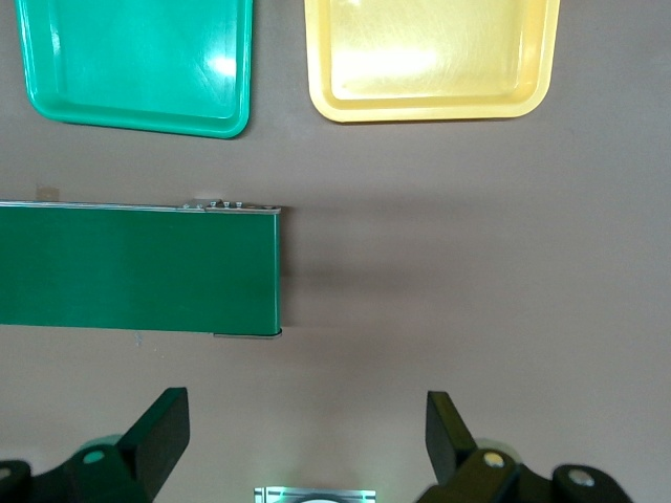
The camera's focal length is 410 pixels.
Compute the depth of pixel (539, 269) in camera coordinates.
(a) 0.13 meters
(b) 0.26 meters
(c) 0.53 meters
(d) 1.07 meters
(c)

Compute the depth of pixel (446, 333) in camera coordinates.
(a) 0.20 meters
(b) 0.39 meters
(c) 0.56 meters
(d) 0.28 meters
(c)

Compute the depth of pixel (275, 191) in camera coordinates.
(a) 0.31 meters
(b) 0.51 meters
(b)

Compute the depth of pixel (354, 188) in camera coordinates.
(a) 0.50 meters
(b) 1.10 meters
(c) 0.74 meters
(d) 0.34 meters
(a)

Compute the depth of pixel (639, 256) in camera coordinates.
(a) 0.52 meters
(b) 0.32 meters
(a)

Compute the depth of pixel (48, 409) in camera coordinates.
(a) 1.13 meters
(b) 0.62 meters
(b)

